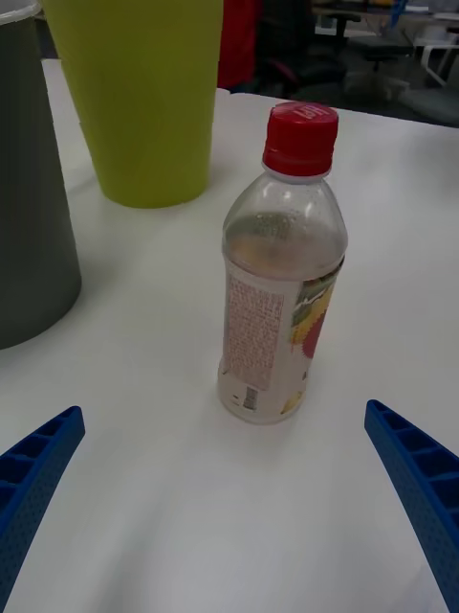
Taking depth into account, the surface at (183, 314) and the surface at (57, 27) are 12.3 inches apart.
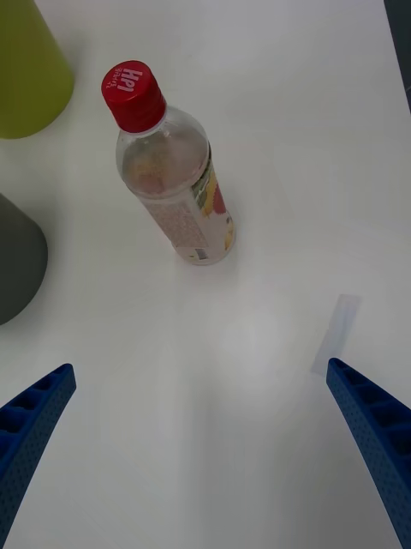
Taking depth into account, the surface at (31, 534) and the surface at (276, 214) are 16.1 inches apart.
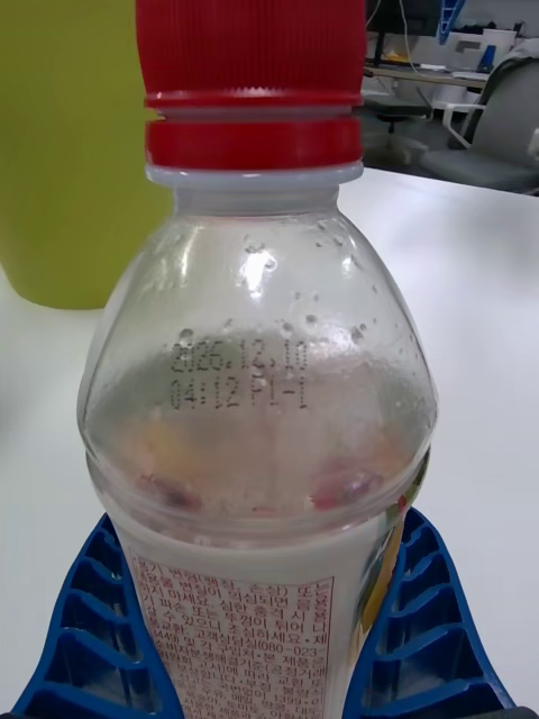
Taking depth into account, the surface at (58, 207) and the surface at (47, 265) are 2.1 inches apart.
